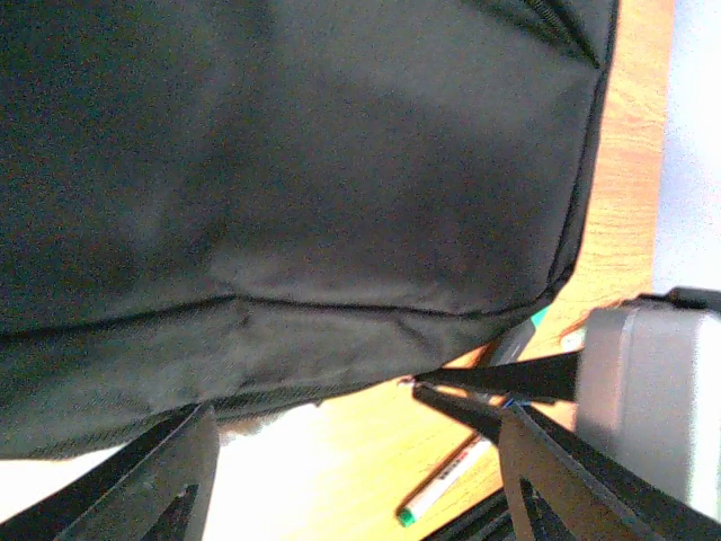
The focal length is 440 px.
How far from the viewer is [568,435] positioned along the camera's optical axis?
7.6 centimetres

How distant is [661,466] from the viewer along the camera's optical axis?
0.267 ft

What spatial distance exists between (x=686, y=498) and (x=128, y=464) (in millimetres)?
94

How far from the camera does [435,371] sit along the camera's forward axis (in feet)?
0.627

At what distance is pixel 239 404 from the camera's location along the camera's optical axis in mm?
167

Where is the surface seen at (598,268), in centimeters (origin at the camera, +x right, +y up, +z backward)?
(23.7, 0.4, -42.8)

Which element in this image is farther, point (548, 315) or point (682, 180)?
point (682, 180)

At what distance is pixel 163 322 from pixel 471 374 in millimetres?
116

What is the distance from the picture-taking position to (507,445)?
0.089m

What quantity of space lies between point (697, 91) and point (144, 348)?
26.16 inches

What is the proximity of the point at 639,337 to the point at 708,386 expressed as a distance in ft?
0.044

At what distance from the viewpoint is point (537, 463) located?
74mm

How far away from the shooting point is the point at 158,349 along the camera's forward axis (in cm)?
13.9

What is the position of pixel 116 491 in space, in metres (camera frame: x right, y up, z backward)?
(-0.033, -0.030, -0.060)

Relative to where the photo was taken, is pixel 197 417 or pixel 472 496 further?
pixel 472 496

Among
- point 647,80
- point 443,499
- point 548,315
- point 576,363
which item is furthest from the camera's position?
point 647,80

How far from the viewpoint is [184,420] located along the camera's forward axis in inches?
3.26
